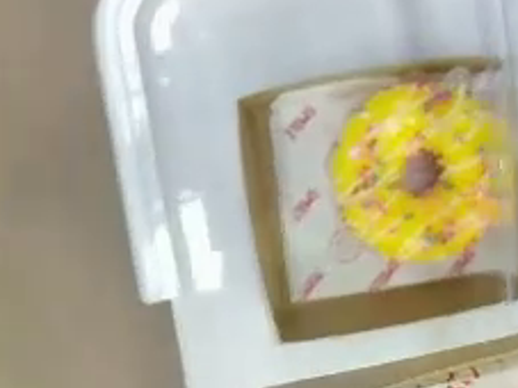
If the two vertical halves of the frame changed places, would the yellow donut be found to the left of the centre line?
yes
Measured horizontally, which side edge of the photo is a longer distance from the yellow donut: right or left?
left
